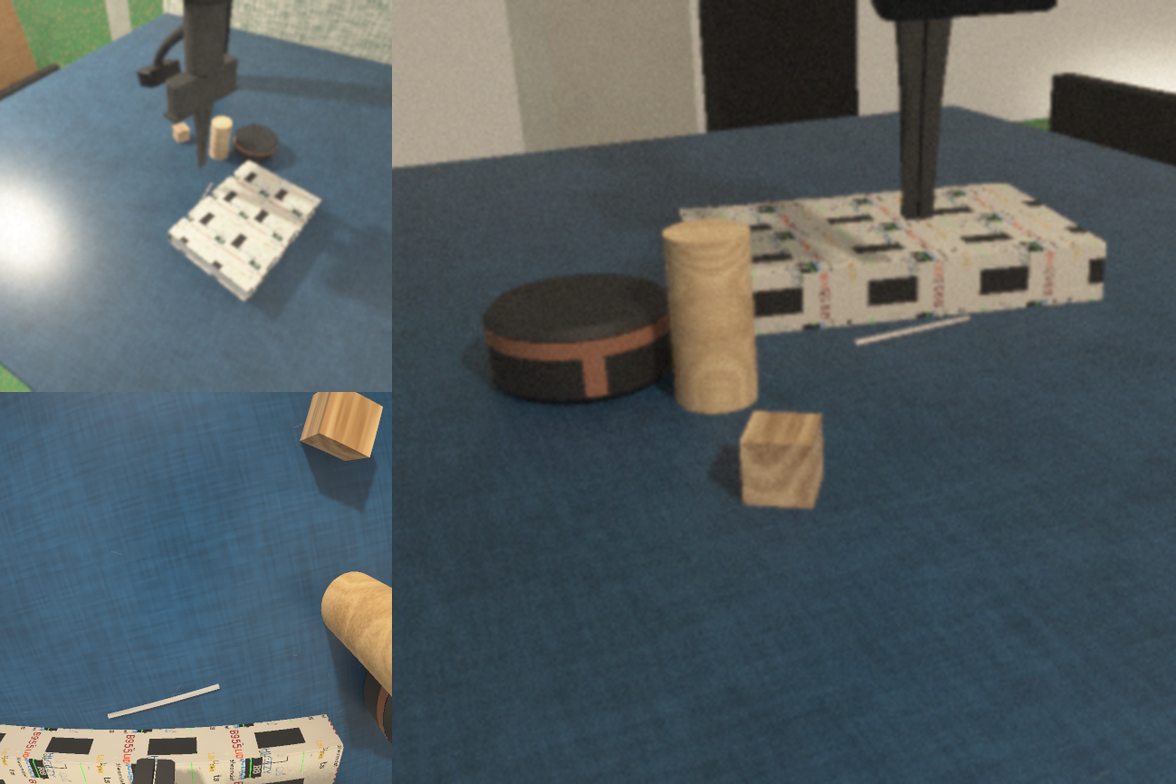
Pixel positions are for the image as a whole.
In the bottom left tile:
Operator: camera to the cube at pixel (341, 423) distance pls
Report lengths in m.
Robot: 0.124 meters
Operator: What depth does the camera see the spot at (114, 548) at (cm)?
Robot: 16.0 centimeters
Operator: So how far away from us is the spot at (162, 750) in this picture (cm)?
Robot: 17.0 centimeters
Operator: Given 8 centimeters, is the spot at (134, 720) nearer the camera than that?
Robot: no
